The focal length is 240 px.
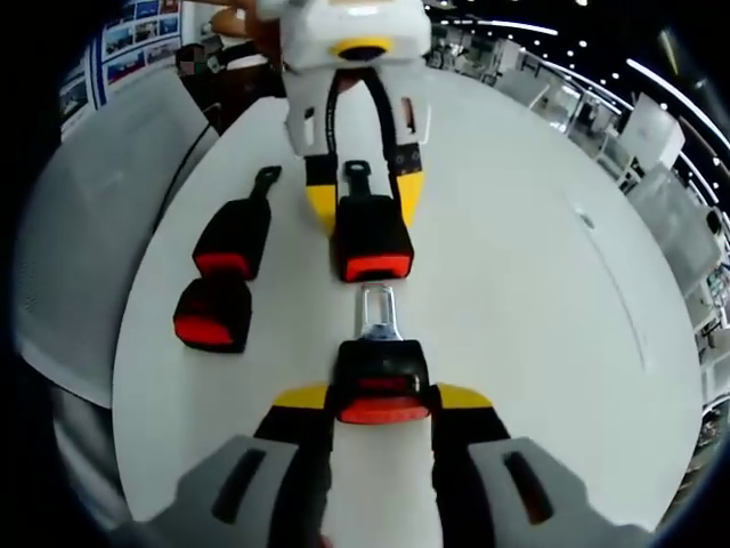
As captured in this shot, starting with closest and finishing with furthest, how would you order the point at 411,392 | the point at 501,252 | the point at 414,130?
the point at 411,392 < the point at 414,130 < the point at 501,252

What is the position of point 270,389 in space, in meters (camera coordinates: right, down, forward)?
(-0.062, 0.067, 0.128)

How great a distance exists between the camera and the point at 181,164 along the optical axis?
0.244 metres

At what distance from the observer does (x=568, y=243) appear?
0.748 feet

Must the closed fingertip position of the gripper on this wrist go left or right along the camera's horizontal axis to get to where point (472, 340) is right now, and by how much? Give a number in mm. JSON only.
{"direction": "right", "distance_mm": 66}

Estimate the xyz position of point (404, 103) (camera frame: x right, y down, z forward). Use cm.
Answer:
(2.1, -11.8, 13.0)

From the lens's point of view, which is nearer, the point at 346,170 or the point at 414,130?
the point at 414,130

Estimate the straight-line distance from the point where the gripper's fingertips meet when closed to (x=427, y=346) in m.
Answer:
0.045

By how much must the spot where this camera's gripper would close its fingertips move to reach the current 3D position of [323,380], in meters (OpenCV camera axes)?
(-0.034, -0.001, 0.009)

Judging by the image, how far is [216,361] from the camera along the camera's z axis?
132 millimetres

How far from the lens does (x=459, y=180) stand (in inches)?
10.28

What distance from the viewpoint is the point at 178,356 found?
12.8 centimetres

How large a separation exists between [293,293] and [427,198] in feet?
0.530

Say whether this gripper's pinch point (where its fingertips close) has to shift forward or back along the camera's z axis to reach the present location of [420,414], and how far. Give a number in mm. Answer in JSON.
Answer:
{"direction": "back", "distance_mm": 18}

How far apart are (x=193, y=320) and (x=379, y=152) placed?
276 millimetres

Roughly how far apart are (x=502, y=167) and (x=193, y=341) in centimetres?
42.3

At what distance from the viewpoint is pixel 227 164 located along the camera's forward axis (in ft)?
0.843

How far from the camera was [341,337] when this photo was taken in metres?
0.151

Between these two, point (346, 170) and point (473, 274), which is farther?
point (346, 170)

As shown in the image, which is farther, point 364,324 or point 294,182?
point 294,182

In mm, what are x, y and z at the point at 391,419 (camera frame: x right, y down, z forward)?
(9, 70, 106)

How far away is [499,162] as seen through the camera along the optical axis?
12.28 inches

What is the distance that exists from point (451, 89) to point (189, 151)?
83.8cm

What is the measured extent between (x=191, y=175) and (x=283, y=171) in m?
0.156

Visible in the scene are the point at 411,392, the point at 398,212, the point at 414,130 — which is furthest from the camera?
the point at 398,212

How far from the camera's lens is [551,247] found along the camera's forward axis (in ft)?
0.717

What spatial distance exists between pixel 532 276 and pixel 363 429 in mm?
192
